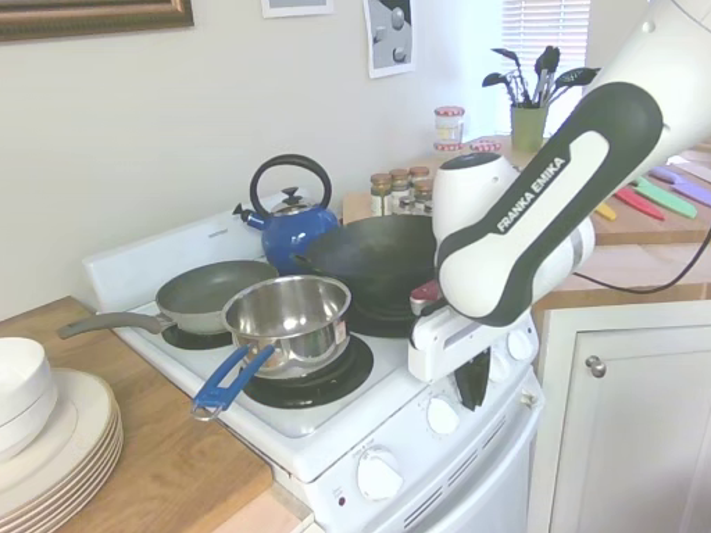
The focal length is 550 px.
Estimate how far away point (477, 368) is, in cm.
71.0
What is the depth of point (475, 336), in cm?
67.7
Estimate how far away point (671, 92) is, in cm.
37.6
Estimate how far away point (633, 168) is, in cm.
40.0
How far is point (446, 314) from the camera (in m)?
0.646
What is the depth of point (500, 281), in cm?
48.0
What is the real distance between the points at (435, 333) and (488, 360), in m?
0.137
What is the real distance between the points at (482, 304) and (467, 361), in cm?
22.1
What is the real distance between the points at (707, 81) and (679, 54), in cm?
2.5
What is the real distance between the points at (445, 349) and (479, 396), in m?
0.137
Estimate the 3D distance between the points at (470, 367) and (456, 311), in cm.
9.8
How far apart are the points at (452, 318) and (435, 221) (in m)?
0.116
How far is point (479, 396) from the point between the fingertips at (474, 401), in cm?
1.6
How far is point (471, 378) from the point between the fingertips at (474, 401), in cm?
5.9
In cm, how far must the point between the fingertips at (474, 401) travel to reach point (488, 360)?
6.9
